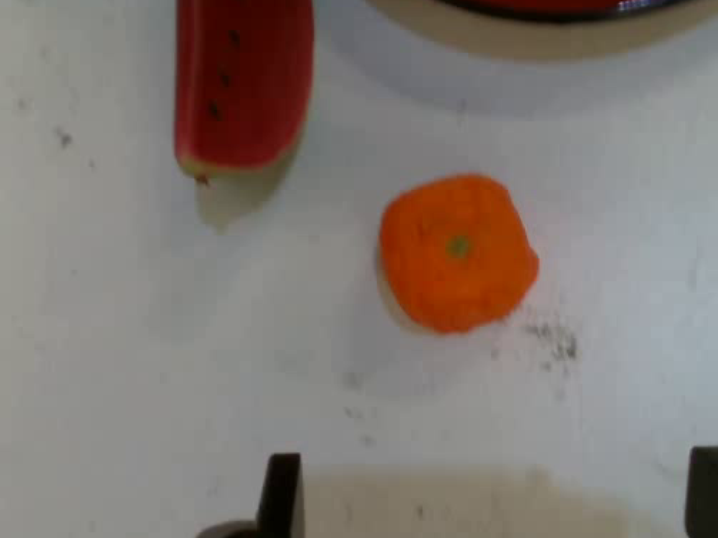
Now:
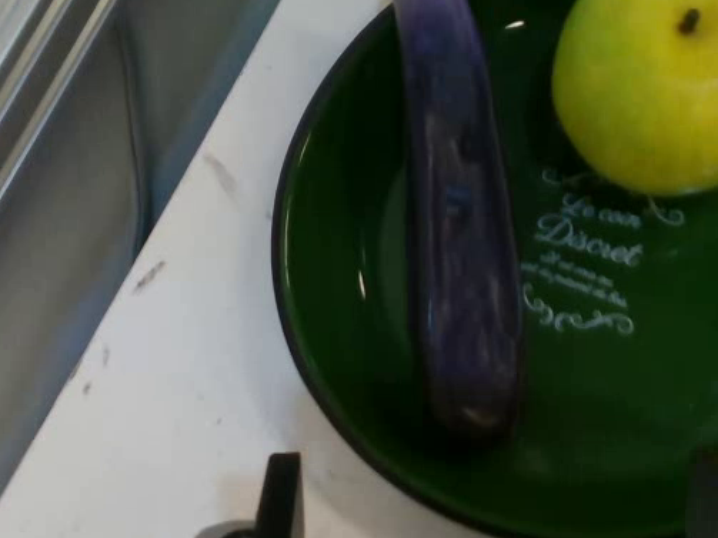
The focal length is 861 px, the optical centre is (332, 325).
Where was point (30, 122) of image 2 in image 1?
out of view
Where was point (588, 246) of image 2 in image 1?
out of view
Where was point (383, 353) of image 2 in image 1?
out of view
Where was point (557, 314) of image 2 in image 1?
out of view
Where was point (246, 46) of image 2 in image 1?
out of view
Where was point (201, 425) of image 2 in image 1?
out of view
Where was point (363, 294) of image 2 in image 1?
out of view
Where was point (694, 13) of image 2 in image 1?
out of view
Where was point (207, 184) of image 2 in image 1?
out of view
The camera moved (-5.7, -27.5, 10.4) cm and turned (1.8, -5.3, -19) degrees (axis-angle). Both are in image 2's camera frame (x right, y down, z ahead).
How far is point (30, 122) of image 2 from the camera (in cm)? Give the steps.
Same point in image 1: out of view, so can't triangulate
Depth ≈ 47.8 cm
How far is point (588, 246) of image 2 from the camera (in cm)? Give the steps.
Same point in image 1: out of view, so can't triangulate
Depth ≈ 33.0 cm
